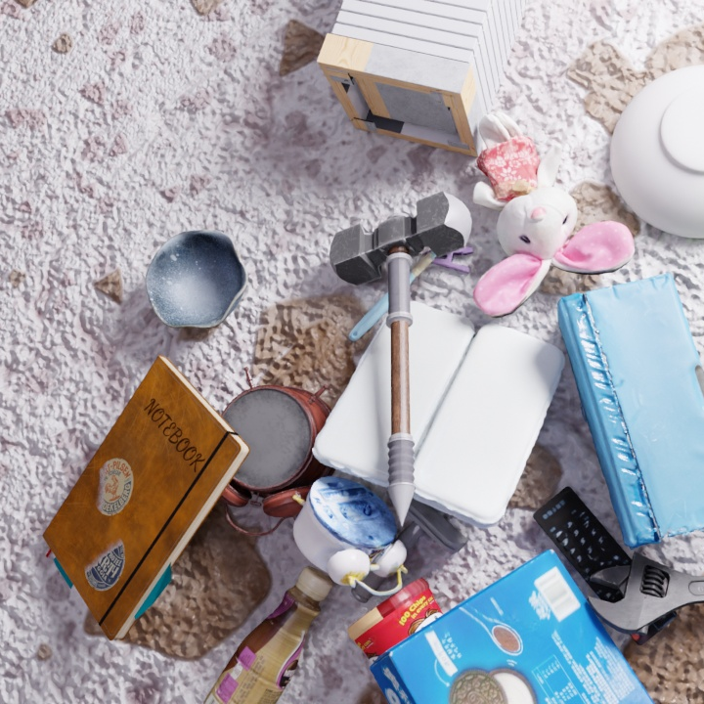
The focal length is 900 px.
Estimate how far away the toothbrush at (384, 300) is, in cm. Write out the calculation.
Opposite edges: (432, 253), (350, 341)
Actual size across the line of sight ≈ 12.3 cm
Size in the image = √((432 - 350)² + (341 - 253)²) = 120 px
Distance from the camera = focal length · actual size / size in the image = 900 · 12.3 / 120 = 92.2 cm
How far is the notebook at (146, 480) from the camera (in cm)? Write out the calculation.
Opposite edges: (207, 401), (81, 597)
Actual size across the line of sight ≈ 23.0 cm
Size in the image = √((207 - 81)² + (597 - 401)²) = 233 px
Distance from the camera = focal length · actual size / size in the image = 900 · 23.0 / 233 = 88.8 cm
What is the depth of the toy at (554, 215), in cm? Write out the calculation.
Opposite edges: (499, 112), (499, 317)
Actual size across the line of sight ≈ 20.0 cm
Size in the image = 317 - 112 = 205 px
Distance from the camera = focal length · actual size / size in the image = 900 · 20.0 / 205 = 87.8 cm
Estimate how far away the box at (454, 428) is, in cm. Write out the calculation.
Opposite edges: (354, 371), (534, 444)
Actual size across the line of sight ≈ 18.2 cm
Size in the image = √((534 - 354)² + (444 - 371)²) = 194 px
Distance from the camera = focal length · actual size / size in the image = 900 · 18.2 / 194 = 84.4 cm
